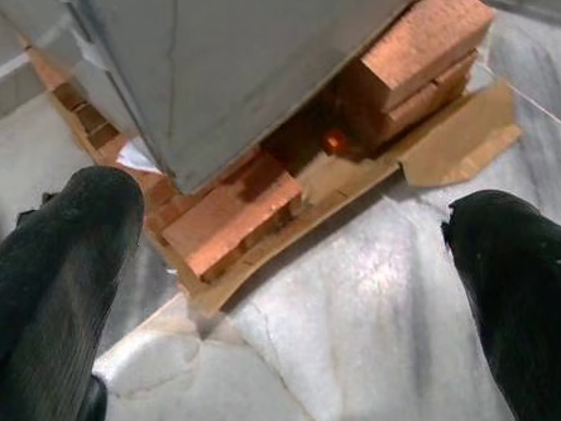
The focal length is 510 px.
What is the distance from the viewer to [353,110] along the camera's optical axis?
0.76 m

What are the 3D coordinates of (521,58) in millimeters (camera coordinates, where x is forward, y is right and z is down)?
(879, 413, -261)

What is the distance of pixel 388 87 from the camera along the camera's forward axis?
0.66 metres

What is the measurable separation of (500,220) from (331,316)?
65.7 centimetres

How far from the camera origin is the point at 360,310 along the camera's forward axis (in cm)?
73.2

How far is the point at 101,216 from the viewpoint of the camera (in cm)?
8.3

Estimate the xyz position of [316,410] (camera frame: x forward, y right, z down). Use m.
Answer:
(0.686, 0.046, 0.261)

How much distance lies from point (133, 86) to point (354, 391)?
501 millimetres

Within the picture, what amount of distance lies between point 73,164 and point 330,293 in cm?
47.3

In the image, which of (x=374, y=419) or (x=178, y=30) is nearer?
(x=178, y=30)

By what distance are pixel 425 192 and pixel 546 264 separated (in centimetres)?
74.6

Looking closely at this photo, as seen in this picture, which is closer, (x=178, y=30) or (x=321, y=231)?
(x=178, y=30)

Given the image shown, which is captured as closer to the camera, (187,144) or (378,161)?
(187,144)

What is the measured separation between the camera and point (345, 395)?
0.69m

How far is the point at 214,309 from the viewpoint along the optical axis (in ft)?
2.22

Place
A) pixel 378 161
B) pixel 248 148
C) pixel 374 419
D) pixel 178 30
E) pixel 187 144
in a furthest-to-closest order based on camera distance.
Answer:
pixel 378 161 > pixel 374 419 > pixel 248 148 > pixel 187 144 > pixel 178 30

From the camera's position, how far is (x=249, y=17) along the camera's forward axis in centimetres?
42.9

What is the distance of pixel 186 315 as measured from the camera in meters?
0.73

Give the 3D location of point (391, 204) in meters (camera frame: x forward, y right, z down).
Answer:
(0.789, 0.168, -0.010)

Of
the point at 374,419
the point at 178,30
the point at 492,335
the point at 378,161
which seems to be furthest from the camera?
the point at 378,161

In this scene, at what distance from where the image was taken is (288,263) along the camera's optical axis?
2.480 ft

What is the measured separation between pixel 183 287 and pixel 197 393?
14.6 cm

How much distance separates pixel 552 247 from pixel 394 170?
670mm
